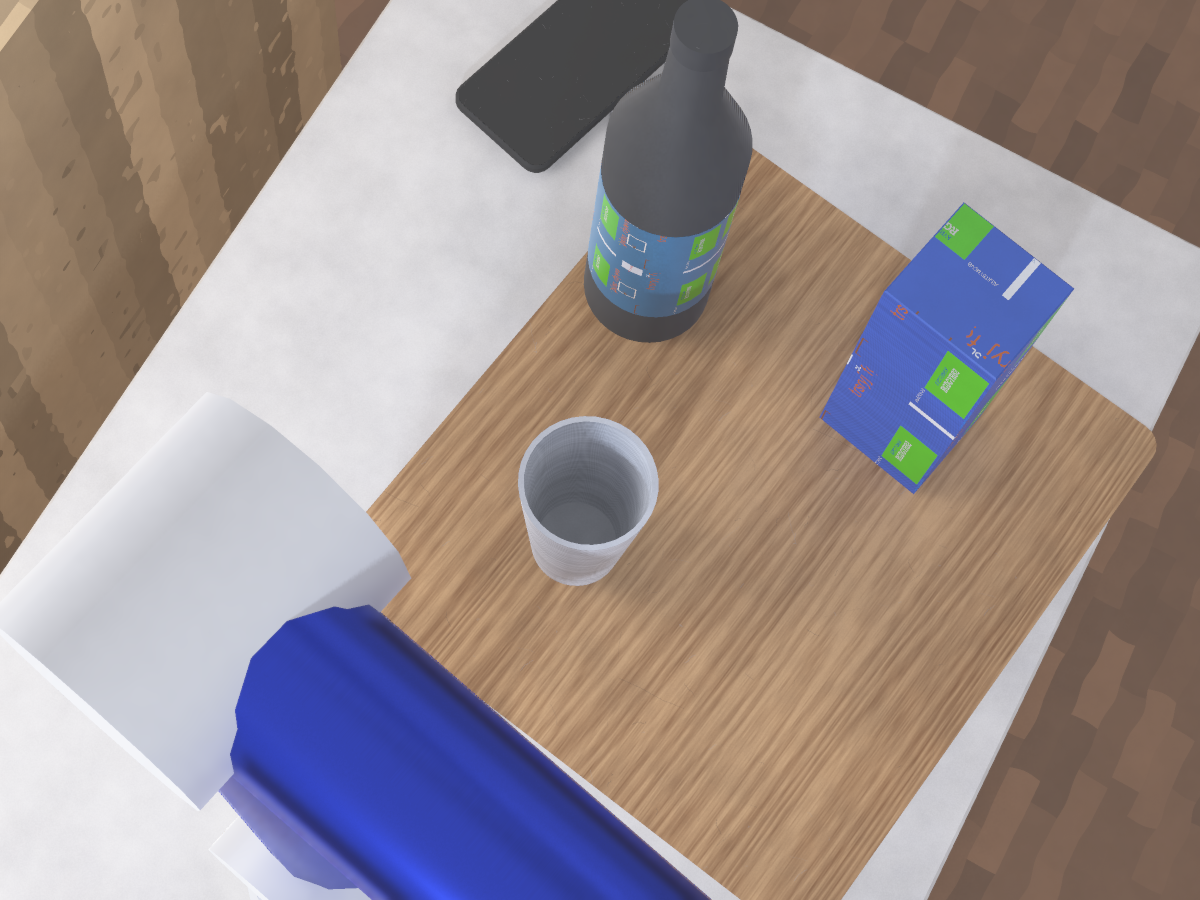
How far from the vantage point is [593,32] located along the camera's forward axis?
49.61 inches

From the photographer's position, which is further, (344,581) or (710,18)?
(710,18)

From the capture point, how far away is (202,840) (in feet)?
3.590

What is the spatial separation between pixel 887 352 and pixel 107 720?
563 mm

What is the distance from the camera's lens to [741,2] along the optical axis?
2.033 metres

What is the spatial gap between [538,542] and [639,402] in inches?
5.78

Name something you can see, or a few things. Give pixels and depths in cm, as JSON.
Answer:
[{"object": "phone", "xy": [566, 74], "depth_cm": 124.9}, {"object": "cup", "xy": [585, 496], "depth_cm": 115.6}]

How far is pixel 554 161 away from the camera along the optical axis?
4.051 ft

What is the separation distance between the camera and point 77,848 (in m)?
1.088

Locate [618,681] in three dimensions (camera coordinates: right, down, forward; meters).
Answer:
(0.010, 0.130, 1.138)

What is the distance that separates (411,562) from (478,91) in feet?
0.984

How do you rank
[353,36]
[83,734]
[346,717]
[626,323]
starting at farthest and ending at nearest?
[353,36] → [626,323] → [83,734] → [346,717]

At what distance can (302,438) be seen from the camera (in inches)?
46.10

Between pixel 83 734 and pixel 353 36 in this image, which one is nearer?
pixel 83 734

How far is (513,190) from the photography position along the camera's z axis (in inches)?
48.45

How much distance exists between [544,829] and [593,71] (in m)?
0.714

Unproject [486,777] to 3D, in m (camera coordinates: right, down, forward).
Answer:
(-0.036, 0.102, 0.633)

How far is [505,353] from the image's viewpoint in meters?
1.196
